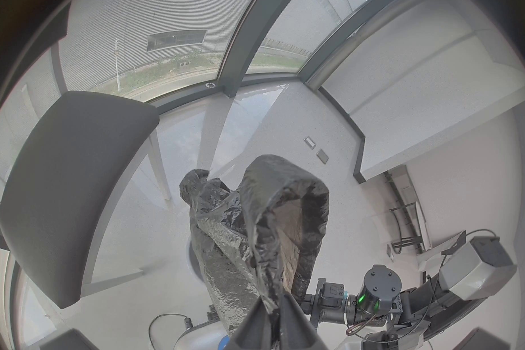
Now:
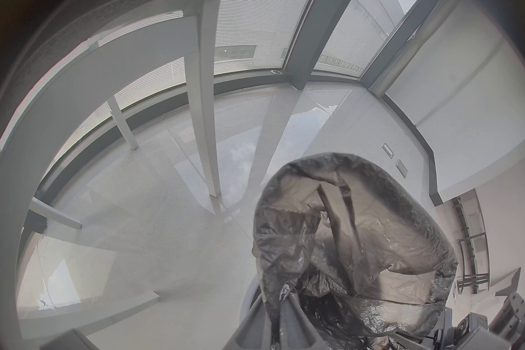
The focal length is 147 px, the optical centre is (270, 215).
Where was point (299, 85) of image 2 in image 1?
[231, 93]
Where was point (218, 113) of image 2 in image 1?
[163, 132]
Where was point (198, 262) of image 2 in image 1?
[164, 243]
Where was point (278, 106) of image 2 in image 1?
[211, 118]
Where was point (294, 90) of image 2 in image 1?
[227, 98]
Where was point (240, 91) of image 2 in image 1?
[180, 107]
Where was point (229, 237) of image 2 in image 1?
[181, 225]
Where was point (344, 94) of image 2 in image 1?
[277, 93]
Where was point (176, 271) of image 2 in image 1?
[150, 252]
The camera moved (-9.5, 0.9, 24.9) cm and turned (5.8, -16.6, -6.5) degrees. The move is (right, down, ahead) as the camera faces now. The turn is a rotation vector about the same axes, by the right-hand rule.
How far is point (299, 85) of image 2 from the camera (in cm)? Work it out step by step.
In image 1: (231, 93)
Lens distortion: too large to triangulate
Depth by eye ≈ 70.3 cm
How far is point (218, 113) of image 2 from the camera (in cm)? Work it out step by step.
In image 1: (163, 132)
Lens distortion: too large to triangulate
Depth by eye ≈ 50.0 cm
